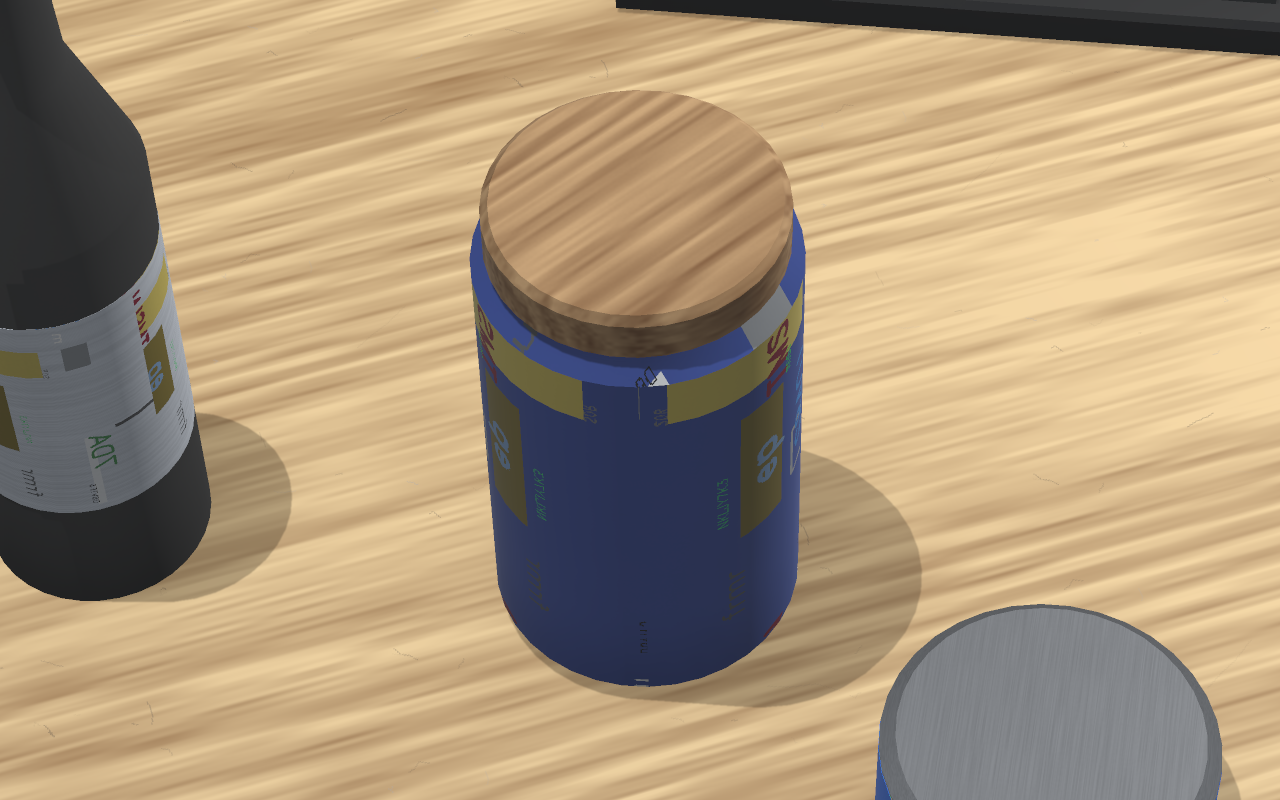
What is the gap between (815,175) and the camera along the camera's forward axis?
1.061 m

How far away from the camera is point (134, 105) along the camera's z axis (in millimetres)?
1084

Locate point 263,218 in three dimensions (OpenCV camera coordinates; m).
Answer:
(-0.109, -0.053, 1.055)

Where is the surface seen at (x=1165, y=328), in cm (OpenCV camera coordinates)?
(14.8, -2.0, 102.4)

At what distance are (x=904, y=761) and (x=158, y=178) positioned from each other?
1.010 ft

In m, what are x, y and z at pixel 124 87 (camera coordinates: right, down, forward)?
(-0.154, -0.093, 1.088)

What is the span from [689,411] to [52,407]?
0.543ft

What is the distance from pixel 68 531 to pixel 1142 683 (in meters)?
0.279

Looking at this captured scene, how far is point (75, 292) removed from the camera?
876mm

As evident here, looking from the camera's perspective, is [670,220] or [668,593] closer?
[670,220]

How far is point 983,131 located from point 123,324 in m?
0.294

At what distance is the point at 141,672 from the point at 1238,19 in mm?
378

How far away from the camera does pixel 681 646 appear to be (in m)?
0.933

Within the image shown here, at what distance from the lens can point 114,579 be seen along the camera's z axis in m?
0.967

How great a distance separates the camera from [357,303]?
1.035 m

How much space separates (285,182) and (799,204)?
0.150 m

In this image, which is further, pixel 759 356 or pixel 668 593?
pixel 668 593

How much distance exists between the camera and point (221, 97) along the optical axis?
108.5 centimetres

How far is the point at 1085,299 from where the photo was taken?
1031 millimetres

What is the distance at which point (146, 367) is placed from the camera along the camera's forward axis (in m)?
0.914
